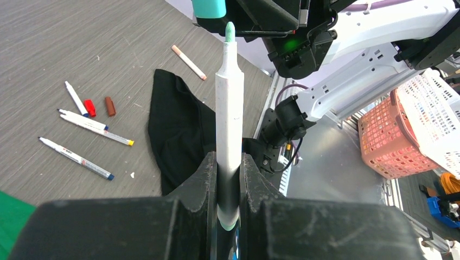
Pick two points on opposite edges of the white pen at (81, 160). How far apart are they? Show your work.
True span ≈ 13.2 cm
Endpoints: (38, 137), (113, 178)
Span in pixels = √((113 − 38)² + (178 − 137)²) = 85 px
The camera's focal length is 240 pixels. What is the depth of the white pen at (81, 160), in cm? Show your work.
Distance = focal length × true span / span in pixels = 240 × 13.2 / 85 = 37.3 cm
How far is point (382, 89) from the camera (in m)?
0.719
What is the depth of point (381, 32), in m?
0.296
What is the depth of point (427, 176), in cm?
291.6
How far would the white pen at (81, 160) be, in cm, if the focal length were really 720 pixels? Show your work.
Distance = focal length × true span / span in pixels = 720 × 13.2 / 85 = 111.8 cm
